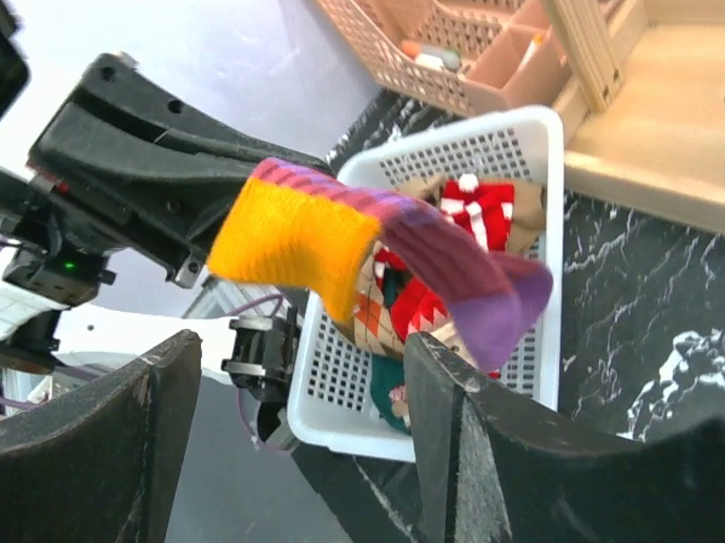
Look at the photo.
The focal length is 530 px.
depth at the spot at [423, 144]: 59.5 cm.
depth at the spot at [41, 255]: 33.4 cm.
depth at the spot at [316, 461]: 61.0 cm.
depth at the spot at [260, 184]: 19.8 cm.
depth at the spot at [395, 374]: 58.1 cm.
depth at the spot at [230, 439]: 69.9 cm.
